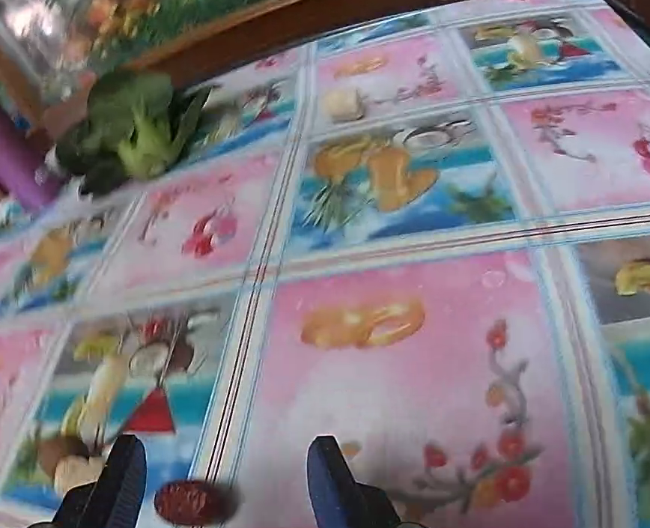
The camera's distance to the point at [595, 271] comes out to 17.6 cm.
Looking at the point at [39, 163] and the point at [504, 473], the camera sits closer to the point at [504, 473].
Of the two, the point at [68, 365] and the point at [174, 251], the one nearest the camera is the point at [68, 365].
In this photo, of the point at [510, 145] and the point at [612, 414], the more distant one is the point at [510, 145].
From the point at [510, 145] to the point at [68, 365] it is 29.8 cm.
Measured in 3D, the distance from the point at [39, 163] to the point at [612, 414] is 58.5 cm.
